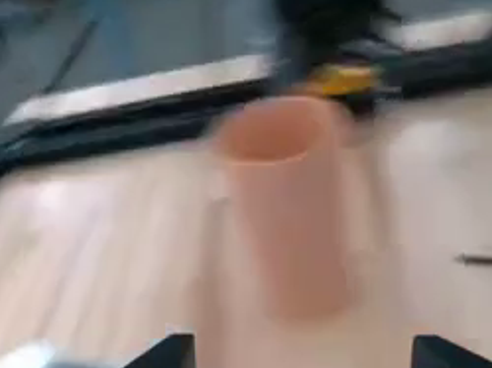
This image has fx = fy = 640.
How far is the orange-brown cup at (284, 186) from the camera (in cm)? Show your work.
True size ~ 14.1 cm
Opposite edges: (284, 97), (284, 315)
Apparent size = 315 - 97 = 218 px
Distance = focal length * true size / apparent size = 640 * 14.1 / 218 = 41.4 cm
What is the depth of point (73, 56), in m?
3.39
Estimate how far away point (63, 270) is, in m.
0.53
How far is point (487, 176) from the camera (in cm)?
50.0
